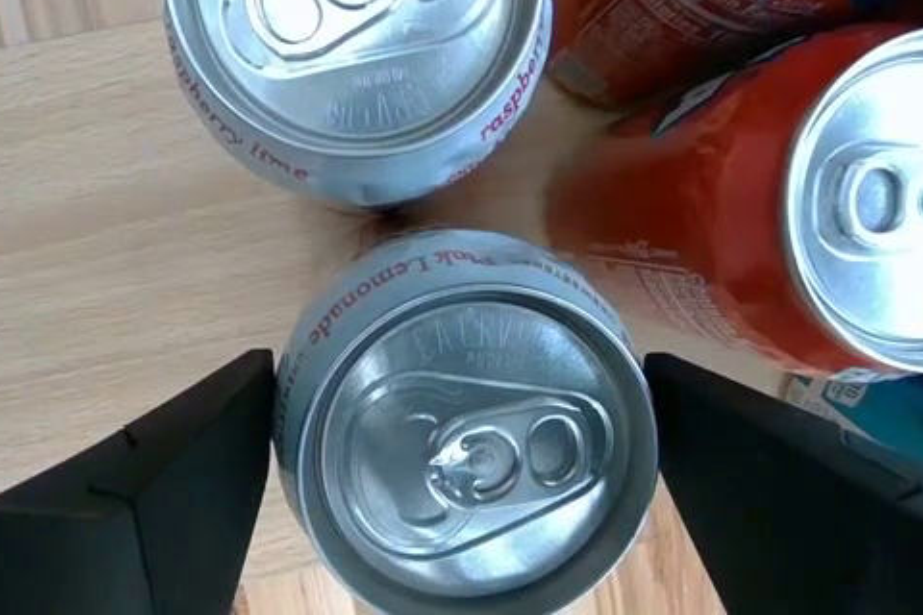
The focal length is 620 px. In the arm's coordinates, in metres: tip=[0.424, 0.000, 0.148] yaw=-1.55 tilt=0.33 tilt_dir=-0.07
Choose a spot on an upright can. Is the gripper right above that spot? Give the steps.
Upright can: at (462, 421)
Spot straight below the gripper: (475, 374)
Gap right in the image ~ -0.004 m
Gap up in the image ~ -0.004 m
Image right, in the arm's axes = (cos(yaw), sin(yaw)) = (cos(-1.55), sin(-1.55)) = (0.021, -1.000)
Image up, in the arm's axes = (-sin(yaw), cos(yaw)) = (1.000, 0.021)
Move = gap right * image right + gap up * image up = -0.004 * (0.021, -1.000) + (-0.004) * (1.000, 0.021) = (-0.004, 0.004) m
Goal = tip + move = (0.424, 0.000) + (-0.004, 0.004) = (0.420, 0.004) m
Length of the move = sqrt((-0.004)**2 + 0.004**2) = 0.006 m
Lined up (within 0.02 m)? 0.006 < 0.02, so yes
